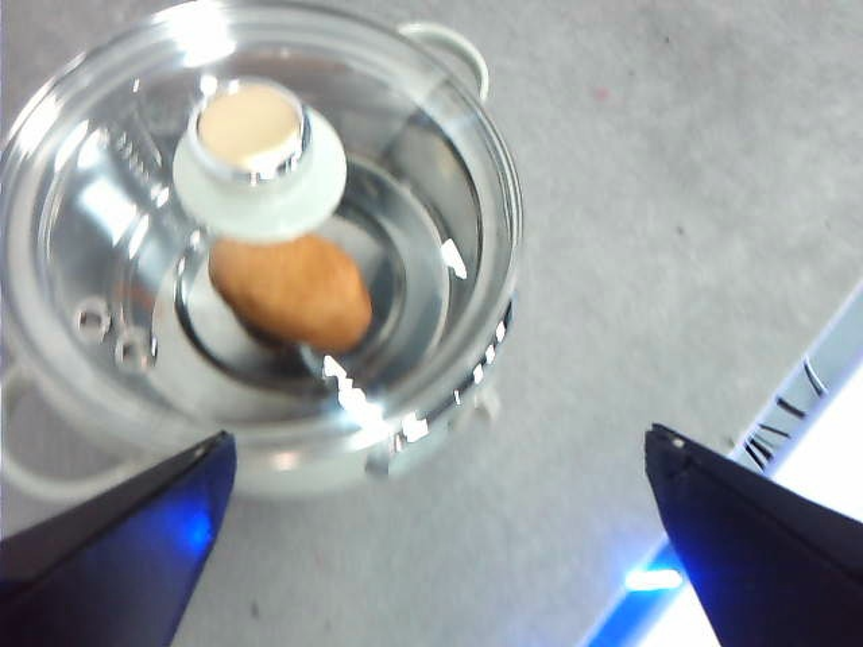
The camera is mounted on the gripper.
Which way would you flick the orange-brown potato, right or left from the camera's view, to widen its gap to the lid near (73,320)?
right
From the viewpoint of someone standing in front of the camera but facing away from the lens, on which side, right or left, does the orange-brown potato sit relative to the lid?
right
